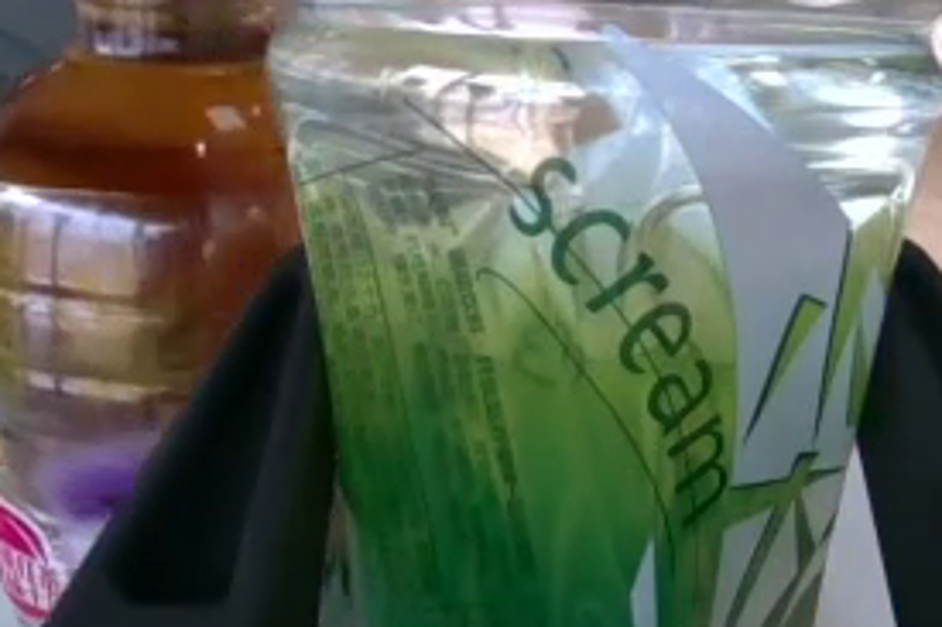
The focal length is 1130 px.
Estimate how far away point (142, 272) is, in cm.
12.8
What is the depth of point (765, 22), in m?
0.083
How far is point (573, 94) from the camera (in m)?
0.083
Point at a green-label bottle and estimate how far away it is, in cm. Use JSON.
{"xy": [601, 378], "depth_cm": 9.0}
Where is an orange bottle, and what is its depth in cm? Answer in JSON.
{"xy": [107, 378], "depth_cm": 13.0}
